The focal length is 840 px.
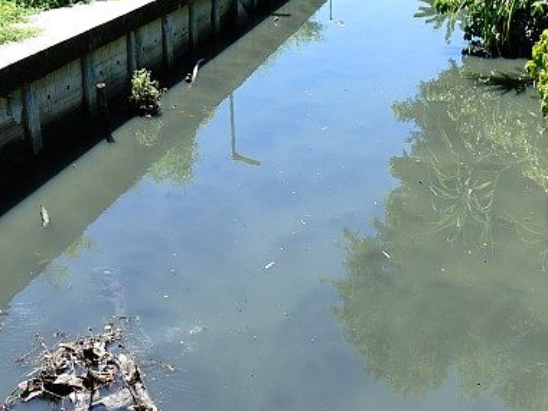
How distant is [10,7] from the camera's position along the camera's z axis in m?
10.7

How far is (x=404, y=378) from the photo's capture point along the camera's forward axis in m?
6.07

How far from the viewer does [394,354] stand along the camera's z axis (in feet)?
20.8

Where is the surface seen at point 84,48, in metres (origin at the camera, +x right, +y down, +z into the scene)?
(-2.33, -1.93, 10.34)

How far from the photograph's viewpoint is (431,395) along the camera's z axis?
19.4 ft

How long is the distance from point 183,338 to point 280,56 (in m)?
9.58

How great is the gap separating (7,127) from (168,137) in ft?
7.73

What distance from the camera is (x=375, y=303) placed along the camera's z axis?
6.99m

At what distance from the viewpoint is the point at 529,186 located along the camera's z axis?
9.55 m

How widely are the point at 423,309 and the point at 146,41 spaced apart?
23.9 feet

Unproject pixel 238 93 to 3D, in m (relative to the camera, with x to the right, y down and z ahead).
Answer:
(-0.54, -1.74, 12.99)

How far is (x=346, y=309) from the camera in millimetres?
6912

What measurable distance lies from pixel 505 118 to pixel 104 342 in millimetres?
7632

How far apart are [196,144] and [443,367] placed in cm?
539

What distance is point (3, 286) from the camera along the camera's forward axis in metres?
7.25

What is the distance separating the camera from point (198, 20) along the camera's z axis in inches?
589

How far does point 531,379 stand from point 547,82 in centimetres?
574

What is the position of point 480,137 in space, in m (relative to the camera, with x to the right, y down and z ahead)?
(2.79, -0.91, 11.22)
